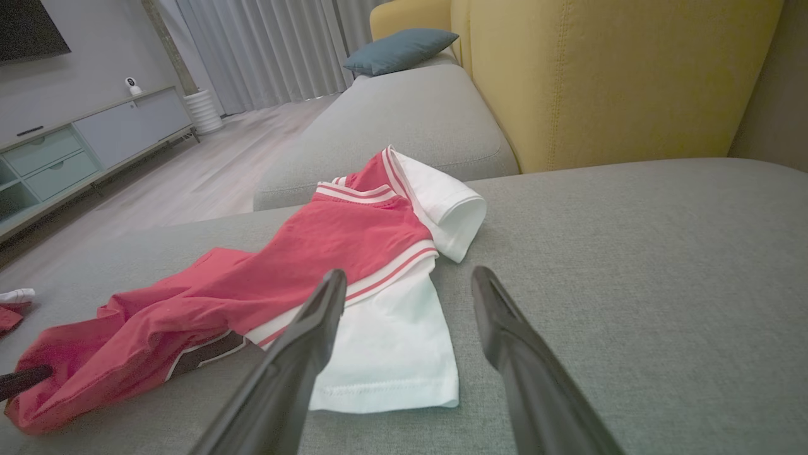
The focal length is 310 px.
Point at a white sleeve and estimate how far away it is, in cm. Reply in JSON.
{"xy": [391, 342], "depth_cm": 21.3}
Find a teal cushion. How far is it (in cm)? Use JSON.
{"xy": [398, 50], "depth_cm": 147.4}
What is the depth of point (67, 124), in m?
1.751
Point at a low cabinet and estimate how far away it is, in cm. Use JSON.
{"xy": [88, 138], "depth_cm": 186.9}
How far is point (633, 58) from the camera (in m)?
0.397
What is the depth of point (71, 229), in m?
1.690
